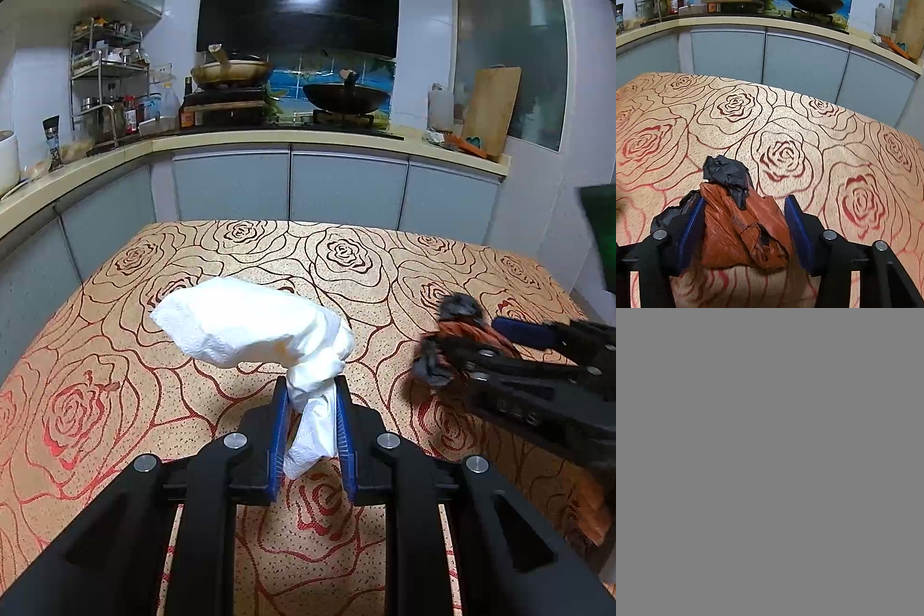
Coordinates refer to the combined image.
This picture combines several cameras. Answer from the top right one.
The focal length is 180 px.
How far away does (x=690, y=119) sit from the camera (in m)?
0.23

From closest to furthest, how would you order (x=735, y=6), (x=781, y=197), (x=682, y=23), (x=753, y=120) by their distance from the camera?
(x=781, y=197) < (x=753, y=120) < (x=682, y=23) < (x=735, y=6)

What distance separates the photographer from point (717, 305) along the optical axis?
0.09m

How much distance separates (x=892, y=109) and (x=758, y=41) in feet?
2.35

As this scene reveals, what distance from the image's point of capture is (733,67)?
781 mm

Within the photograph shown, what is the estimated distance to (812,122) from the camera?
0.25 metres

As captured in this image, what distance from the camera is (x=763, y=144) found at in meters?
0.21

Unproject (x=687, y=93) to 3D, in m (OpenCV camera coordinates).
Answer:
(-0.138, -0.105, 0.280)

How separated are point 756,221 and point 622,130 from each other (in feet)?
0.76

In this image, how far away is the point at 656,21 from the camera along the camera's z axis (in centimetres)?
66.6

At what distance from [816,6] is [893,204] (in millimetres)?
932

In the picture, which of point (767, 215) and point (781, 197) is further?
point (781, 197)

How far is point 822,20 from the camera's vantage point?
2.537 feet

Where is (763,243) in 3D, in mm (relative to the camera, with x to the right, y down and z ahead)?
(-3, 53, 101)

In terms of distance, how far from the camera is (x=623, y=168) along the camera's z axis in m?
0.15

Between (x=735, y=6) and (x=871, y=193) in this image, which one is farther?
(x=735, y=6)

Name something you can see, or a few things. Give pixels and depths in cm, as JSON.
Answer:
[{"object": "curved kitchen counter", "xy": [717, 20], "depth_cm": 62.8}]

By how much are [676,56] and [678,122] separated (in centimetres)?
78.0
